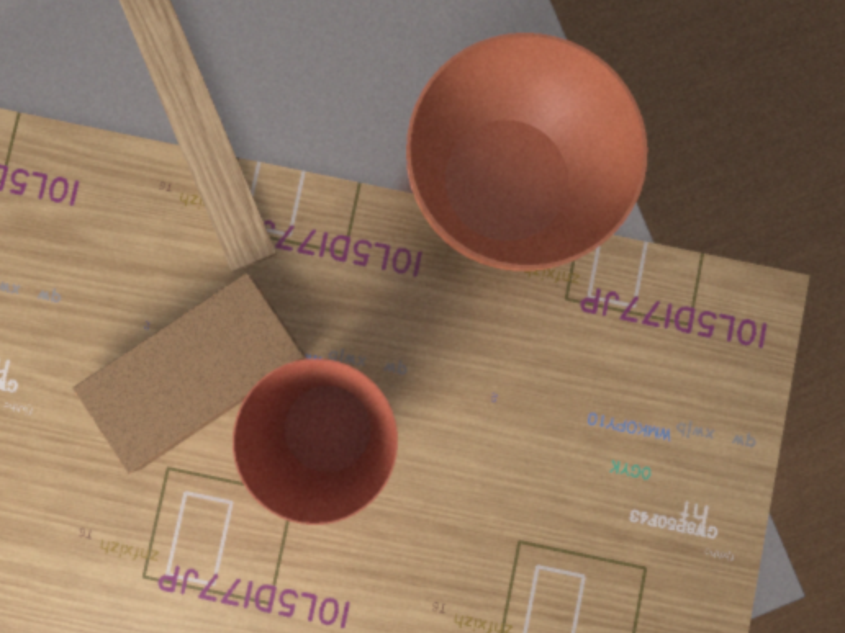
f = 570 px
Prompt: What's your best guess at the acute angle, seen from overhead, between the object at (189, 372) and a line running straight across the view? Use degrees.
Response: around 34 deg

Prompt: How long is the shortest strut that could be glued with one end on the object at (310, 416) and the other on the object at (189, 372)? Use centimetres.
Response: around 1.5 centimeters

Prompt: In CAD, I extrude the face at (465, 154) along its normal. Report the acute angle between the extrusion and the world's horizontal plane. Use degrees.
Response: around 90 deg

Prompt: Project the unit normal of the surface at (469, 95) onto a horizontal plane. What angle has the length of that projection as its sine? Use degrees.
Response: around 53 deg

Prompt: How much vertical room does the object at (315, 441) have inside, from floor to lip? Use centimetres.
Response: around 10.0 centimeters

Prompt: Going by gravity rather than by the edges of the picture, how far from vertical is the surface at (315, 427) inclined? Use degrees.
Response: around 90 deg

